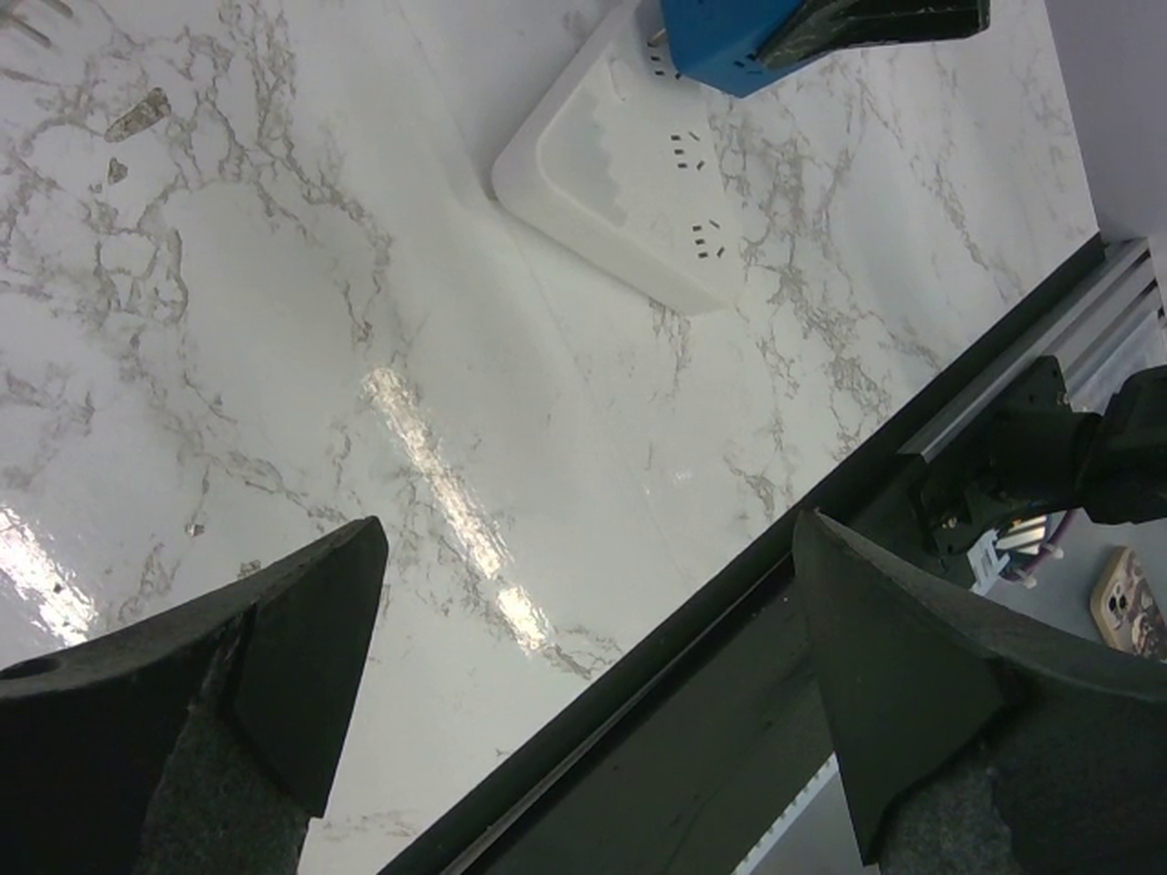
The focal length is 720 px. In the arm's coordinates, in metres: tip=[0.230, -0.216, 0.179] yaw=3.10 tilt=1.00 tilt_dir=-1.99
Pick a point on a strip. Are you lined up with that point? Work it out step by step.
Strip: pixel (620, 183)
Spot straight below the gripper: (385, 493)
Gap right in the picture: about 0.087 m
Gap up in the picture: about 0.131 m
Picture right, in the arm's axes = (cos(yaw), sin(yaw)) = (cos(3.10), sin(3.10)) = (-0.999, 0.042)
Picture up, in the arm's axes = (-sin(yaw), cos(yaw)) = (-0.042, -0.999)
Move = gap right * picture right + gap up * picture up = 0.087 * (-0.999, 0.042) + 0.131 * (-0.042, -0.999) = (-0.092, -0.127) m
Target = tip + move = (0.230, -0.216) + (-0.092, -0.127) = (0.138, -0.343) m
Length of the move = sqrt((-0.092)^2 + (-0.127)^2) = 0.157 m
Lined up (within 0.02 m)? 0.157 >= 0.02, so no
